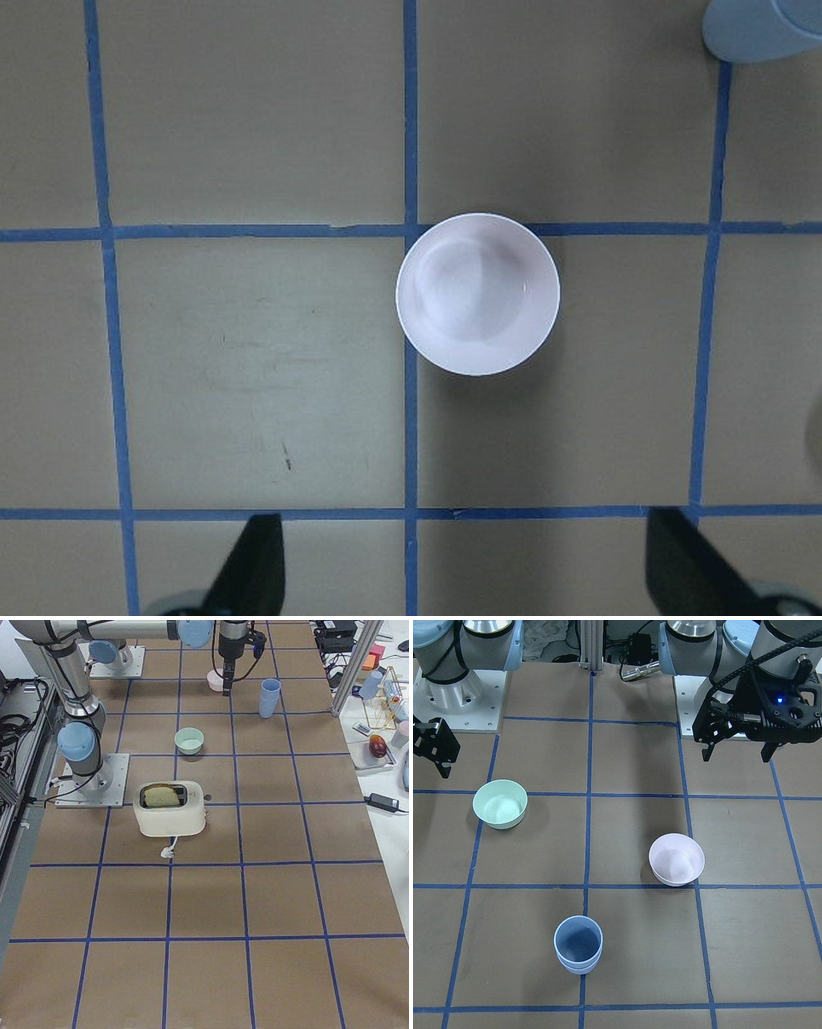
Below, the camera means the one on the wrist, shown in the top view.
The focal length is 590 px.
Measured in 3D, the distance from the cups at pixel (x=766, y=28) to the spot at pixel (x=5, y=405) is 63.8 centimetres.
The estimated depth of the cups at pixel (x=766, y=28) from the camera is 38.4 centimetres.
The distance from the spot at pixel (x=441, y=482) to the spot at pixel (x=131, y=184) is 34.9 centimetres.
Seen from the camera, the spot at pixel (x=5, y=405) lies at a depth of 49.3 centimetres.
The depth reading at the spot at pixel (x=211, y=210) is 47.0 centimetres.
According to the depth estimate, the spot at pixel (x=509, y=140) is 46.2 centimetres from the camera.
